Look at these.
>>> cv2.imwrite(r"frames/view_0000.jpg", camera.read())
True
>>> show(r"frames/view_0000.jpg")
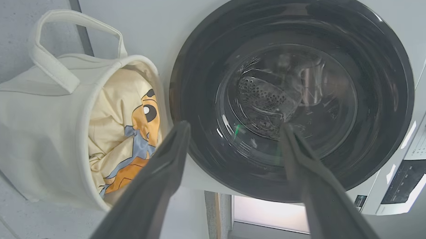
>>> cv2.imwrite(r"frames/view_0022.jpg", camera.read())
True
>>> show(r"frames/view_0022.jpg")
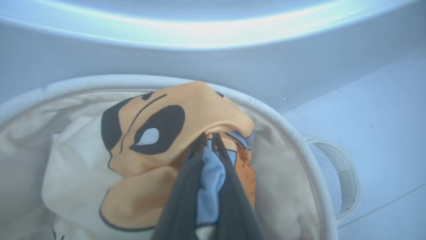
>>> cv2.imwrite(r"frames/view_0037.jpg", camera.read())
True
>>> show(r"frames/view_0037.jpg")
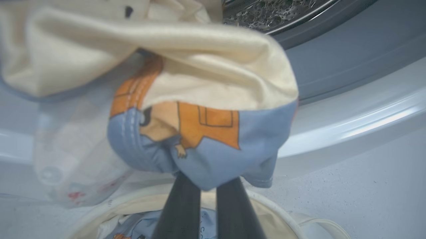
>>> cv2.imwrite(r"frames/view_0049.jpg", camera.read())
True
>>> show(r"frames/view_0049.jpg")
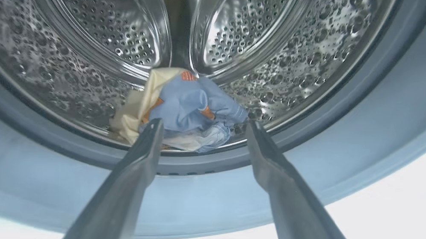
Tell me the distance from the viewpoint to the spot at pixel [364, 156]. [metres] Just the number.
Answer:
0.158
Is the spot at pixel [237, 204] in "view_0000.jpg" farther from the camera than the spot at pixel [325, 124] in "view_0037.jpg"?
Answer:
Yes.
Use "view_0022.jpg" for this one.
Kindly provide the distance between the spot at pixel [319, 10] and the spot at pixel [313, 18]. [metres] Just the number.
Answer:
0.006
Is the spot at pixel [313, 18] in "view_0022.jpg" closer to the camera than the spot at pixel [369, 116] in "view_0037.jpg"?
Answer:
Yes.
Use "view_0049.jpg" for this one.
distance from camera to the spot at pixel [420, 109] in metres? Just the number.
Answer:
0.132
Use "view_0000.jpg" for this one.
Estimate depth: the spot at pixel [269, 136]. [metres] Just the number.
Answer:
0.589
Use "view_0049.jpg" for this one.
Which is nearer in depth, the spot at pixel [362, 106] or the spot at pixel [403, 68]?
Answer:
spot at pixel [403, 68]
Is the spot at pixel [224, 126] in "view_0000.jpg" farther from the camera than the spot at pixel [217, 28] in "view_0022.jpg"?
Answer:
Yes.
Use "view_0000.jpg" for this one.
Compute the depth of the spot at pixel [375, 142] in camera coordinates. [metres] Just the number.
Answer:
0.445
